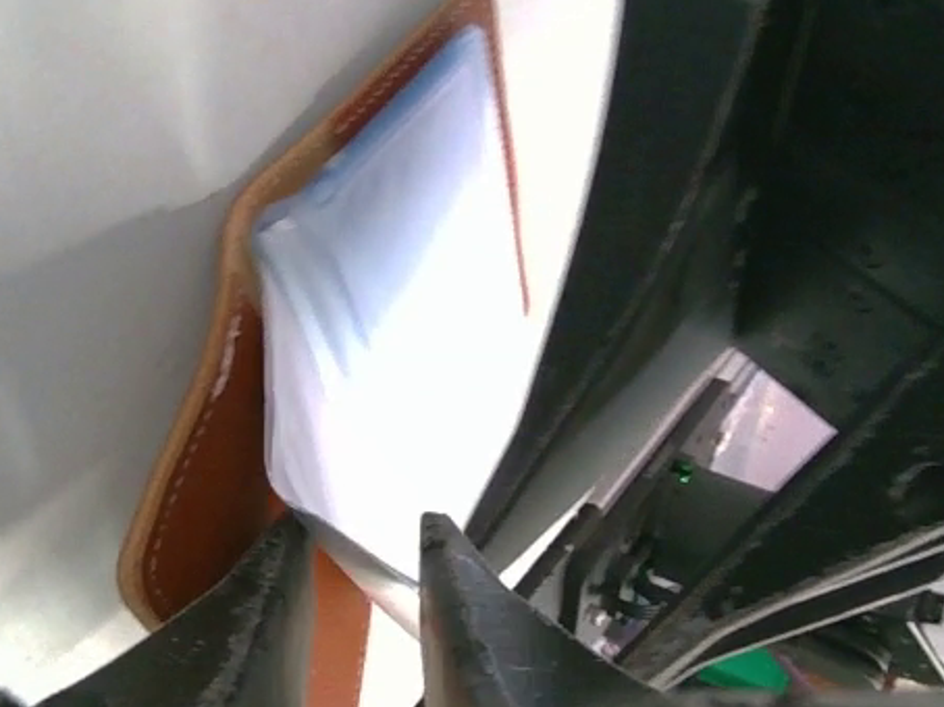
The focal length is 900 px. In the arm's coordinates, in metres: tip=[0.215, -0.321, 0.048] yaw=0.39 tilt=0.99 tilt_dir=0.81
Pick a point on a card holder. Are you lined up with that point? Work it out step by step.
Card holder: at (217, 487)
Where the gripper would land if it went straight down: (266, 488)
Offset right in the image ≈ -0.008 m
Offset up in the image ≈ 0.002 m
Image right, in the arm's axes = (cos(yaw), sin(yaw)) = (cos(0.39), sin(0.39)) = (0.925, 0.380)
Image up, in the arm's axes = (-sin(yaw), cos(yaw)) = (-0.380, 0.925)
Move = offset right * image right + offset up * image up = -0.008 * (0.925, 0.380) + 0.002 * (-0.380, 0.925) = (-0.008, -0.001) m
Target = tip + move = (0.215, -0.321) + (-0.008, -0.001) = (0.207, -0.322) m
Length of the move = sqrt((-0.008)^2 + (-0.001)^2) = 0.008 m
Lined up (within 0.02 m)? 0.008 < 0.02, so yes
